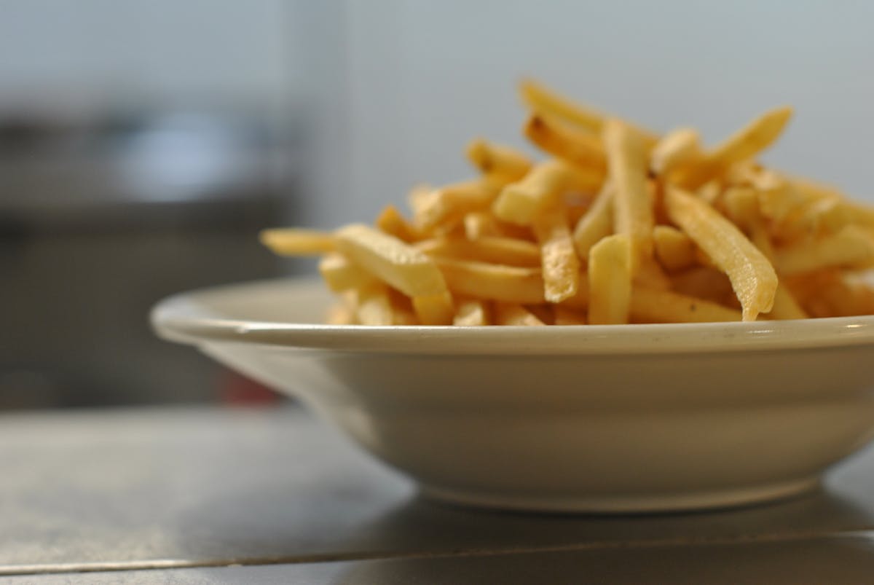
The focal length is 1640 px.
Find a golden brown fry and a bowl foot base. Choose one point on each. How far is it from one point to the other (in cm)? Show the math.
Golden brown fry: pixel (630, 189), depth ≈ 47.9 cm
Bowl foot base: pixel (624, 501), depth ≈ 47.4 cm
Offset in the image plane ≈ 9.0 cm
Depth offset = 47.9 − 47.4 = 0.5 cm
Total distance = √(offset in the image plane² + depth offset²) = √(9.0² + 0.5²) = 9.0 cm
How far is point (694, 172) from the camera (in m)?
0.509
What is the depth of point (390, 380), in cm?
44.8
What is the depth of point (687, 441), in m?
0.452
